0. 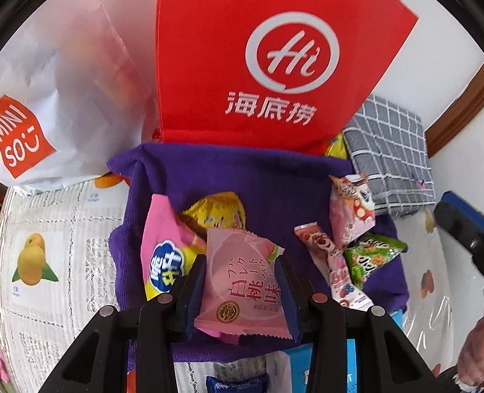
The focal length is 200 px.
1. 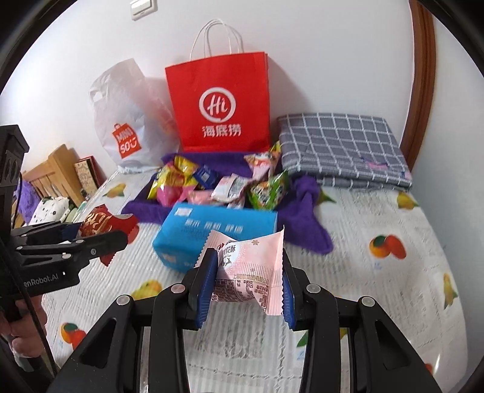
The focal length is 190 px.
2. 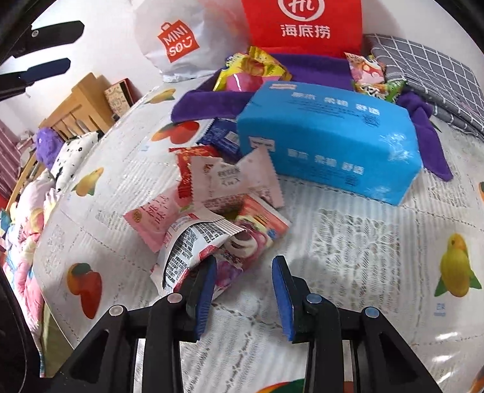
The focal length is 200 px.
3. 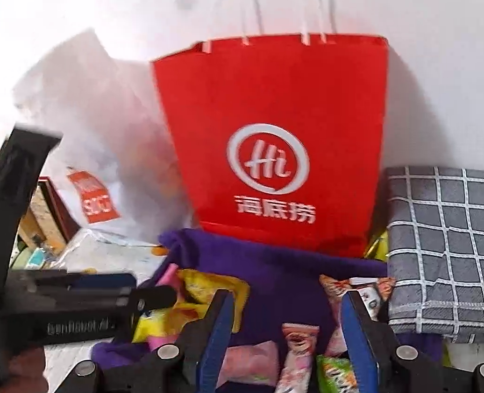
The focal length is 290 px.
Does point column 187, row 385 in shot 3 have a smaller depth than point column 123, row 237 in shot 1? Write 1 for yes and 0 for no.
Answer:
1
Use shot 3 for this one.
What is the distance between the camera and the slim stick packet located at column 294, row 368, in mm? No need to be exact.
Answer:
227
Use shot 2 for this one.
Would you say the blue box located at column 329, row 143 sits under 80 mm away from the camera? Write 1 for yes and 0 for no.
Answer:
0
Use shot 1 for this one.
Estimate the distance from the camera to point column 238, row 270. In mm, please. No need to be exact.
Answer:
97
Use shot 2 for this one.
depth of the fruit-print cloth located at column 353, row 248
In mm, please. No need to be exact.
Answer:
129
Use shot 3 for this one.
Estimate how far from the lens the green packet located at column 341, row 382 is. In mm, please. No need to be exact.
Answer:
203
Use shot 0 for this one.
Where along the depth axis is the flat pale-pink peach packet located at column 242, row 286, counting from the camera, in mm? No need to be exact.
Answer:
94
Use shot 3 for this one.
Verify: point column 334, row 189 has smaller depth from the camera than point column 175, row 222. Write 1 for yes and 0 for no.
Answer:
1
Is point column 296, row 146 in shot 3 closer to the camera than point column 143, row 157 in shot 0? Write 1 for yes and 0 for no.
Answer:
0
